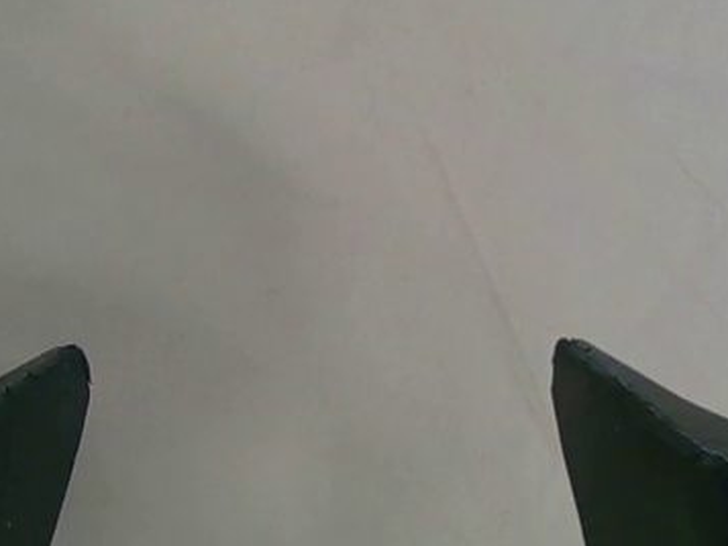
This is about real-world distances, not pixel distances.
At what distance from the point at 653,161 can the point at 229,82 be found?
176 mm

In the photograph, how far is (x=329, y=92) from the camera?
0.831ft

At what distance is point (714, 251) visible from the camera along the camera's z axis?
1.076 feet

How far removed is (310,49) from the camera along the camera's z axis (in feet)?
0.826

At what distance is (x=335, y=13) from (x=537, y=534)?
18.8 centimetres

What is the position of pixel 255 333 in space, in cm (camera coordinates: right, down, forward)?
(-3.2, 1.7, 23.5)

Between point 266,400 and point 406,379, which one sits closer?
point 266,400

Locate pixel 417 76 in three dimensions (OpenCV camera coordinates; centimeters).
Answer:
(1.8, -6.8, 27.0)

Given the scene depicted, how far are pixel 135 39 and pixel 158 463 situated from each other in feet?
0.394

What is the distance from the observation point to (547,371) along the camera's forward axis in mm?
282

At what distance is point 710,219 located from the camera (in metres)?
0.329

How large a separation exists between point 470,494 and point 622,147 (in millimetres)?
146

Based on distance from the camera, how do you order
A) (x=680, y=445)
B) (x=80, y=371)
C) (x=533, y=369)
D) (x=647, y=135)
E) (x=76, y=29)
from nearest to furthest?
1. (x=680, y=445)
2. (x=80, y=371)
3. (x=76, y=29)
4. (x=533, y=369)
5. (x=647, y=135)

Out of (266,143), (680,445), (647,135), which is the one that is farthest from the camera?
(647,135)

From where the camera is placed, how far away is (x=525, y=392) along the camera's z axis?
0.909ft

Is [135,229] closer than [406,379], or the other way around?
[135,229]

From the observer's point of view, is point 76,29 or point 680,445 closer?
point 680,445

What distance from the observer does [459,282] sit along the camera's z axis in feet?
0.881

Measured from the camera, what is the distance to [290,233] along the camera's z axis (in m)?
0.243

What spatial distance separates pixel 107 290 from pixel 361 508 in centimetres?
10.0

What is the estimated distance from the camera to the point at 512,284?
279 millimetres

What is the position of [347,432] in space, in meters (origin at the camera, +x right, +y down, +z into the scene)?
(-0.005, 0.048, 0.245)

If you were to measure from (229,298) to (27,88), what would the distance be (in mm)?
80
